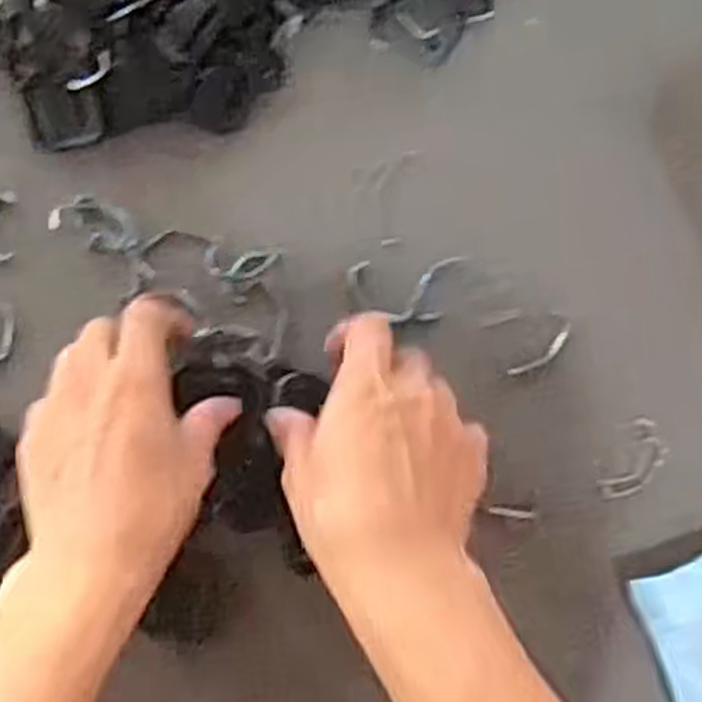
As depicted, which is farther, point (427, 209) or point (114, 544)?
point (427, 209)

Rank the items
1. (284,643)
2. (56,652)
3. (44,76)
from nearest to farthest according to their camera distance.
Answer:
(56,652) < (44,76) < (284,643)

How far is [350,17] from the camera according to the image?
1.524ft

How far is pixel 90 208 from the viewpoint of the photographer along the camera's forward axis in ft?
1.478

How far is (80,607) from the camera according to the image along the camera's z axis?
331 mm

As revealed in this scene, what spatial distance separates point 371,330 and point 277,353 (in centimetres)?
6.4

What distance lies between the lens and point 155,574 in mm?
354

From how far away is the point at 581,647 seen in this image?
0.459 meters

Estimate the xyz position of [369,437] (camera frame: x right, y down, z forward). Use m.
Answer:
(0.007, 0.031, 0.366)

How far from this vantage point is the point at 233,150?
46.2 centimetres

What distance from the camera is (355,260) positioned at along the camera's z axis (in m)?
0.464

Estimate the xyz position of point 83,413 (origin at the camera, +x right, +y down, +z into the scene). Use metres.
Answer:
(-0.102, 0.024, 0.378)

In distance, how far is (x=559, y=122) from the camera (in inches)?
18.82

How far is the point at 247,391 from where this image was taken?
1.469ft

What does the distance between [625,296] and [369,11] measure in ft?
0.598

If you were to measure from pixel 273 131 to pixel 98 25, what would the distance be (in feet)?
0.309

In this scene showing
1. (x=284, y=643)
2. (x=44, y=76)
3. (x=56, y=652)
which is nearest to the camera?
(x=56, y=652)

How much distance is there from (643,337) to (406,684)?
8.84 inches

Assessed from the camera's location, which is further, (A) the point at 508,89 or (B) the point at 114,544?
(A) the point at 508,89

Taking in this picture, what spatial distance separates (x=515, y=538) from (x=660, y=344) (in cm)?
11.4

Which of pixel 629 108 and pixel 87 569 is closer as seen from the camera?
pixel 87 569

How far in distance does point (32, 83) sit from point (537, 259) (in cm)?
25.1

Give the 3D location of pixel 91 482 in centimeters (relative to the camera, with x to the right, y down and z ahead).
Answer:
(-9.4, 4.7, 35.9)
